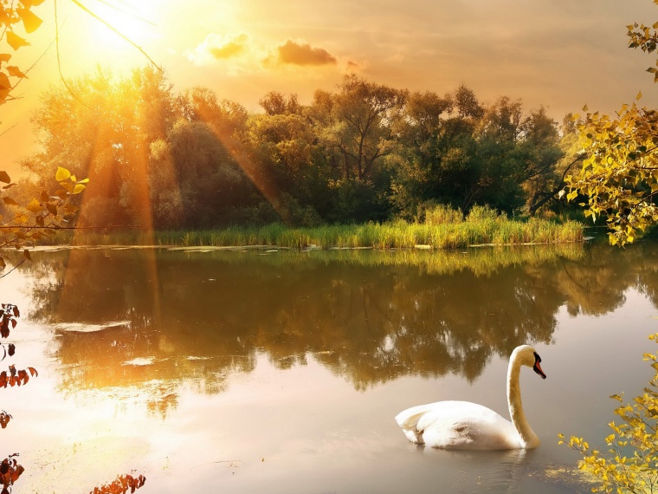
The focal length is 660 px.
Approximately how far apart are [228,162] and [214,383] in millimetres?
22840

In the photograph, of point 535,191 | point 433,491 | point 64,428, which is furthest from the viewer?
point 535,191

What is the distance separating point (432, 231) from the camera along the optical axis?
22389mm

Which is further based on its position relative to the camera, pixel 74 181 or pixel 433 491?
pixel 433 491

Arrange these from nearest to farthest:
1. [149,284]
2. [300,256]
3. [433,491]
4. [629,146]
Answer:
1. [629,146]
2. [433,491]
3. [149,284]
4. [300,256]

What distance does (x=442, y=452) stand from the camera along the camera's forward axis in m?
5.09

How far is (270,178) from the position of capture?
30.6 m

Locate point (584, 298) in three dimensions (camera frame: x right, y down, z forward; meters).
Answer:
(4.65, 0.93, 11.63)

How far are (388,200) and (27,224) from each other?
28.3 m

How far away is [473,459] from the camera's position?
4943 millimetres

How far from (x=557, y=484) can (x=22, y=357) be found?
22.6 feet

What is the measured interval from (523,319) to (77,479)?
7.07 m

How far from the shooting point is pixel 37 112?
31105 mm

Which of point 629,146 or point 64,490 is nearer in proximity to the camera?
point 629,146

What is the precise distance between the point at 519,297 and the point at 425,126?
21407mm

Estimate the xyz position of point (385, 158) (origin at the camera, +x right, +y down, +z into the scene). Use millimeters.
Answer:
(2784, -4302, 31812)

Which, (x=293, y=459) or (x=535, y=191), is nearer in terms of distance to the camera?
(x=293, y=459)

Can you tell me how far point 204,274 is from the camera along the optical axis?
1663cm

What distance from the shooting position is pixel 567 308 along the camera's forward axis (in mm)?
10682

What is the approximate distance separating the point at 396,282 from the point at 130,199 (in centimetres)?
1741

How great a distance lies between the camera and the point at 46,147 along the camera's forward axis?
31475mm

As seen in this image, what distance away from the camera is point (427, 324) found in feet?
32.9

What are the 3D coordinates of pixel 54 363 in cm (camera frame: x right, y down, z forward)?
(-336, 143, 829)
